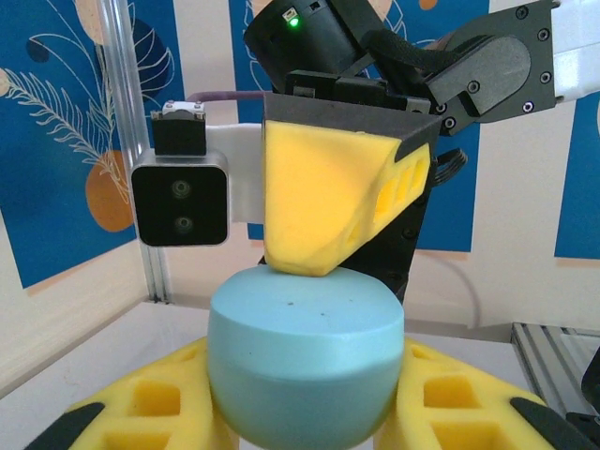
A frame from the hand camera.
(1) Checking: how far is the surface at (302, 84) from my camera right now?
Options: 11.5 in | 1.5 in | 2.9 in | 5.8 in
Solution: 5.8 in
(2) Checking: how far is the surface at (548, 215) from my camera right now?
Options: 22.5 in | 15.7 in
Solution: 22.5 in
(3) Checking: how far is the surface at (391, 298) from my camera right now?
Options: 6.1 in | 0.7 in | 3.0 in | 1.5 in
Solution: 3.0 in
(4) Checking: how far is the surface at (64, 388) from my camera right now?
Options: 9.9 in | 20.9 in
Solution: 20.9 in
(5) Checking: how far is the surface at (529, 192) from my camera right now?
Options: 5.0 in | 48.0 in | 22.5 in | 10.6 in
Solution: 22.5 in
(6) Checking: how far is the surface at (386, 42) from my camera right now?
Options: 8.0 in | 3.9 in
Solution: 8.0 in
